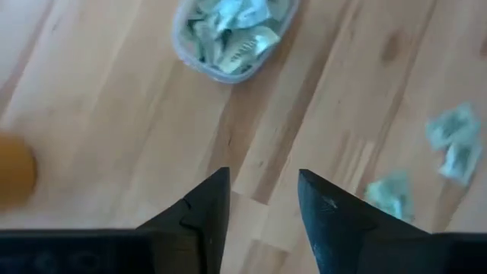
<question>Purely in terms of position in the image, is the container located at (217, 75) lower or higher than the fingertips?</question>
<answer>In the image, the container located at (217, 75) appears higher than the fingertips.</answer>
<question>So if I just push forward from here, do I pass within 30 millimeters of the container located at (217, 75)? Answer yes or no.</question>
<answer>no</answer>
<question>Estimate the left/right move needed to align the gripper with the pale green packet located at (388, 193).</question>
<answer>The lateral offset of the pale green packet located at (388, 193) from the gripper fingertips is 152 millimeters to the right.</answer>
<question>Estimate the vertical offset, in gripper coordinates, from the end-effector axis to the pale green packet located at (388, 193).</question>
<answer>The up/down move of the end effector in its own frame that lines it up with the pale green packet located at (388, 193) is 98 millimeters down.</answer>
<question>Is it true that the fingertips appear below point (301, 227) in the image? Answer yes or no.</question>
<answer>No.</answer>
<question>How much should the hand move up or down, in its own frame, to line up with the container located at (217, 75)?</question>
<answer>The gripper's vertical error to the container located at (217, 75), expressed in its own frame, is 31 millimeters up.</answer>
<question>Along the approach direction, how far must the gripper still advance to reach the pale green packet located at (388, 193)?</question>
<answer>Measured along the approach axis, the fingertips are short of the pale green packet located at (388, 193) by 145 millimeters.</answer>
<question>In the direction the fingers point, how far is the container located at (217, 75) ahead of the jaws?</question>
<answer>Moving straight along its axis, the tool tip reaches the level of the container located at (217, 75) after 160 millimeters.</answer>
